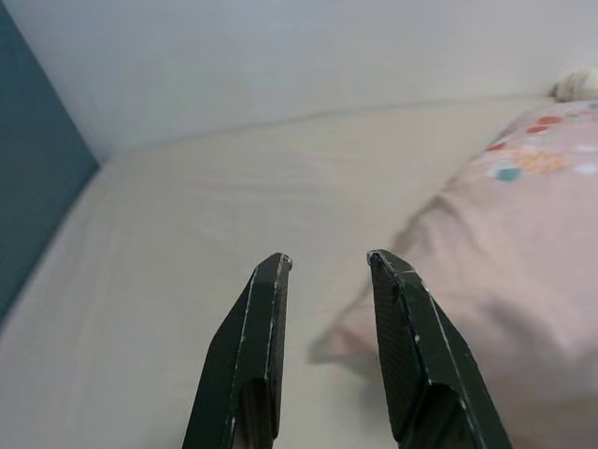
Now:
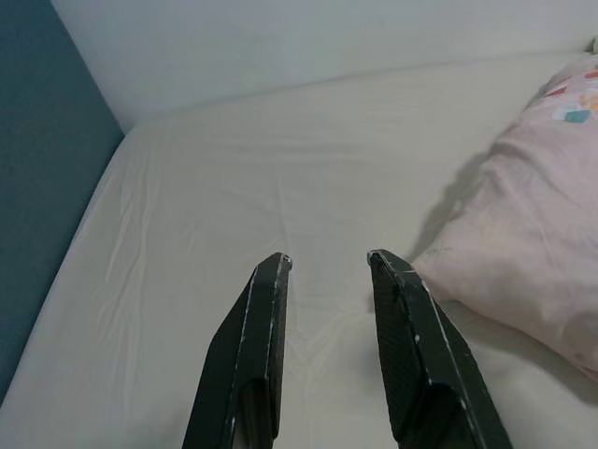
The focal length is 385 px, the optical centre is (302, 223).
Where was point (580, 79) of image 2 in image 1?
[521, 134]
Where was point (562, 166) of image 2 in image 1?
[488, 226]
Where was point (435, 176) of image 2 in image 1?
[390, 220]
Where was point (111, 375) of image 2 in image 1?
[46, 420]
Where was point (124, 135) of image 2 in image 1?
[98, 166]
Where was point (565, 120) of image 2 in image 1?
[497, 177]
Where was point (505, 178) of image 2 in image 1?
[436, 235]
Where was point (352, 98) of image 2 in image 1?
[321, 137]
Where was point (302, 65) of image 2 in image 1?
[273, 103]
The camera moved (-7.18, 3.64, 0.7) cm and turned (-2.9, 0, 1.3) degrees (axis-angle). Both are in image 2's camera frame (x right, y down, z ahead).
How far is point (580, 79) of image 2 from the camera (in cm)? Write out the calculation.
In image 1: (521, 134)
Lens distortion: small
Corrected for the turn = (521, 134) rotated by (2.9, 0, -1.3) degrees = (522, 108)
Disparity in x = 522 - 580 = -58 px
Pixels from centre = 522 - 302 = 220 px
Depth = (focal length * move right - pixels from centre * move ahead) / disparity = (385 * (-7.18) - 220 * 0.7) / (-58) = (-2764.3 - 154) / (-58) = -2918.3 / (-58) = 50.3 cm
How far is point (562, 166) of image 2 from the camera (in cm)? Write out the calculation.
In image 1: (488, 226)
Lens distortion: small
Corrected for the turn = (488, 226) rotated by (2.9, 0, -1.3) degrees = (488, 202)
Disparity in x = 488 - 562 = -74 px
Pixels from centre = 488 - 302 = 186 px
Depth = (focal length * move right - pixels from centre * move ahead) / disparity = (385 * (-7.18) - 186 * 0.7) / (-74) = (-2764.3 - 130.2) / (-74) = -2894.5 / (-74) = 39.1 cm
